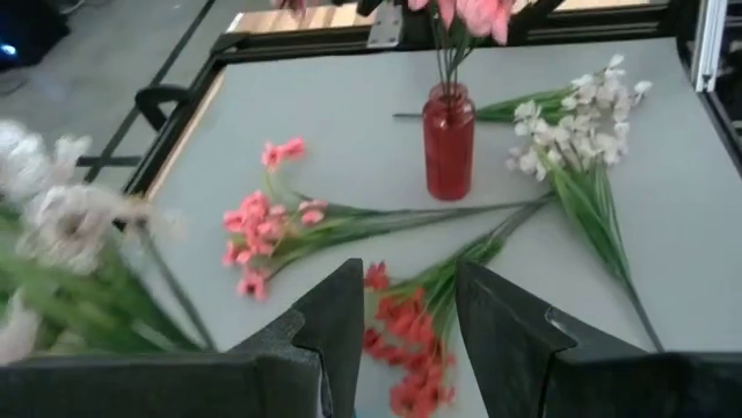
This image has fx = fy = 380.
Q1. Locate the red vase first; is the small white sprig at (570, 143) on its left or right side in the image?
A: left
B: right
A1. B

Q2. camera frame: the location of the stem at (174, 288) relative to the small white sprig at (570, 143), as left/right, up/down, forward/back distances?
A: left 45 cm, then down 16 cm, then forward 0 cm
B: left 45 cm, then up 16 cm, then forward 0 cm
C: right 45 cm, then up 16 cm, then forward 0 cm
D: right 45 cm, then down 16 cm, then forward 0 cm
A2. A

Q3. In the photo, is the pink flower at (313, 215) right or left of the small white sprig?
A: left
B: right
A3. A

